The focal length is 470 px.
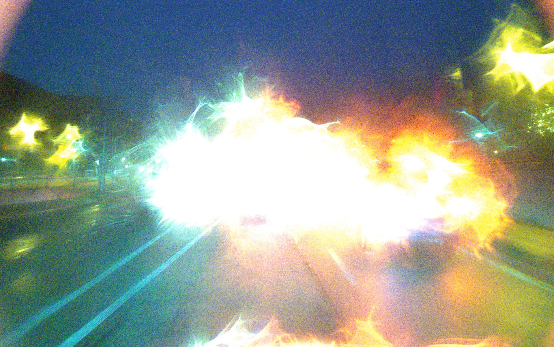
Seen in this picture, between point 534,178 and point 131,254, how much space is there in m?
11.2

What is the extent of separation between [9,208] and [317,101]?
49677 mm

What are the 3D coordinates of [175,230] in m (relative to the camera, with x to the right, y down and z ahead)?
(-2.64, 1.42, 11.62)

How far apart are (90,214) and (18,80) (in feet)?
59.3

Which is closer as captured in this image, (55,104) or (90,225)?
(90,225)

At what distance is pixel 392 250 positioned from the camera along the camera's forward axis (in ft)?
26.6

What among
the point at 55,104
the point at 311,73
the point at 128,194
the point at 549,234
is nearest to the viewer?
the point at 549,234

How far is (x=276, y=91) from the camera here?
61.3 meters

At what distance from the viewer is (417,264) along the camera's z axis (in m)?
7.84

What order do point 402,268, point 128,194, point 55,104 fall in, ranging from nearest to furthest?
1. point 402,268
2. point 128,194
3. point 55,104

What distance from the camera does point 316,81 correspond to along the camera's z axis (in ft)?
200

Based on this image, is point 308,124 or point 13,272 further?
point 308,124

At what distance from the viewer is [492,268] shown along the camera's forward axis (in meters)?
7.78

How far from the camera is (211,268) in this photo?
7.35 m

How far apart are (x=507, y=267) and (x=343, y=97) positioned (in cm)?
5460

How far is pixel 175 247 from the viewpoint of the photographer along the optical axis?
9182 mm

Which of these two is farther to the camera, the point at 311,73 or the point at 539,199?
the point at 311,73

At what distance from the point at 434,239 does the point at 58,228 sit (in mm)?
9437

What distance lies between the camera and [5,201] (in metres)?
14.4

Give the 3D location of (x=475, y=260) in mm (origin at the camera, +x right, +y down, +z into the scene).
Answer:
(3380, 1494, 8141)

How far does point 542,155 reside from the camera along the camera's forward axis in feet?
43.9

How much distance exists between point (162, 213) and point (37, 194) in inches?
175

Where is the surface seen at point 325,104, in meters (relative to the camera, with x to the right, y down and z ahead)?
(5.81, -8.32, 61.42)
